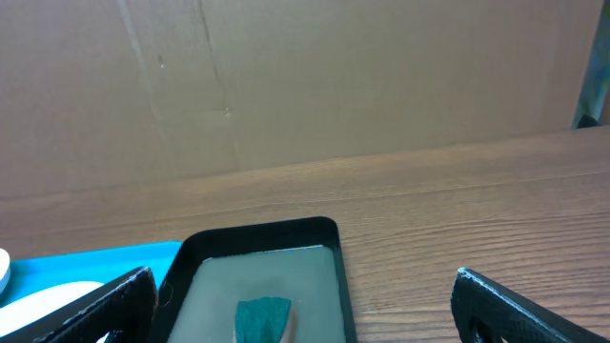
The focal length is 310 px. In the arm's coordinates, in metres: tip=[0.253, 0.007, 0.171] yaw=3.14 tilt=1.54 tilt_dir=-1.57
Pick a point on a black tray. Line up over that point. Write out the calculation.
Black tray: pixel (310, 232)
Where the gripper would land: below the picture
Error right in the picture: about -0.014 m
Error up in the picture: about 0.237 m
Picture right, in the arm's axes = (cos(yaw), sin(yaw)) = (cos(3.14), sin(3.14)) = (-1.000, 0.002)
Picture up, in the arm's axes = (-sin(yaw), cos(yaw)) = (-0.002, -1.000)
Move = error right * picture right + error up * picture up = -0.014 * (-1.000, 0.002) + 0.237 * (-0.002, -1.000) = (0.014, -0.237) m
Target = tip + move = (0.253, 0.007) + (0.014, -0.237) = (0.267, -0.230) m
Distance to move = sqrt(0.014^2 + (-0.237)^2) = 0.237 m
Lined up already (within 0.02 m)? 0.237 >= 0.02, so no
